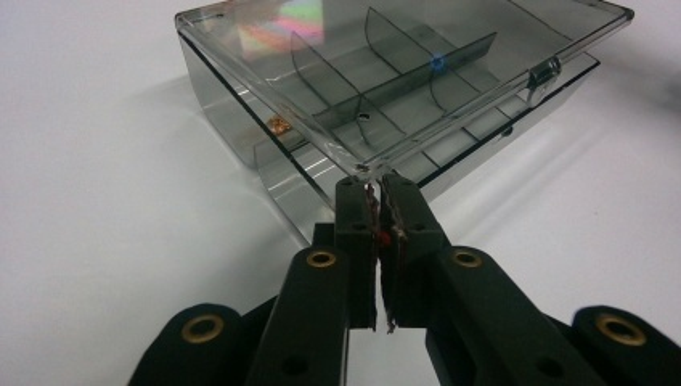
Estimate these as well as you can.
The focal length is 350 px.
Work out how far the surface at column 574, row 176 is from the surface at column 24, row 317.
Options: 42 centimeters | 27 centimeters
27 centimeters
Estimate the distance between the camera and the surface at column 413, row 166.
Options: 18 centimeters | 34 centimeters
18 centimeters
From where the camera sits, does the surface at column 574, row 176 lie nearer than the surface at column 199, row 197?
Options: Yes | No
No
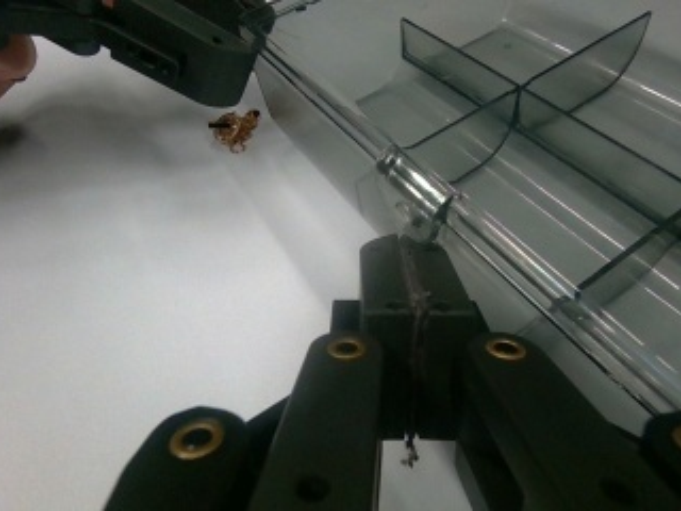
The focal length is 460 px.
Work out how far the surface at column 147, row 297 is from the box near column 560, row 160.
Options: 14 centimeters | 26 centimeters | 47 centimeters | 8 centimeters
14 centimeters
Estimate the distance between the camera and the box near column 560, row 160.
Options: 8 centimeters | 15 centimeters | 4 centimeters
15 centimeters
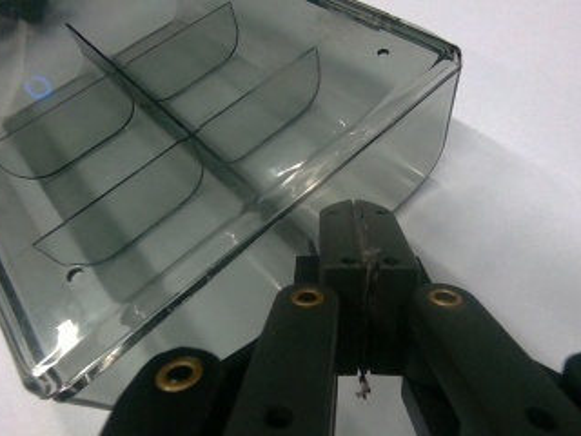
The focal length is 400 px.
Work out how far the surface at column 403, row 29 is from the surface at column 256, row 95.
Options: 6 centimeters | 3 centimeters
6 centimeters
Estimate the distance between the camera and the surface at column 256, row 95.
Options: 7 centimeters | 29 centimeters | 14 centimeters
14 centimeters
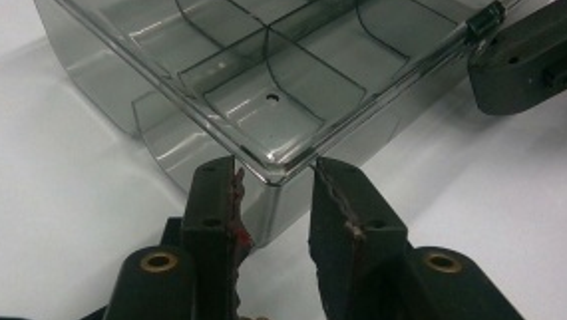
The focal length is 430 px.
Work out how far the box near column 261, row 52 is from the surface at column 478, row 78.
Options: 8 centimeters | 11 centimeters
8 centimeters
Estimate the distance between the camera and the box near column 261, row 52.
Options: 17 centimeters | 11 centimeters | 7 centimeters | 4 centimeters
17 centimeters
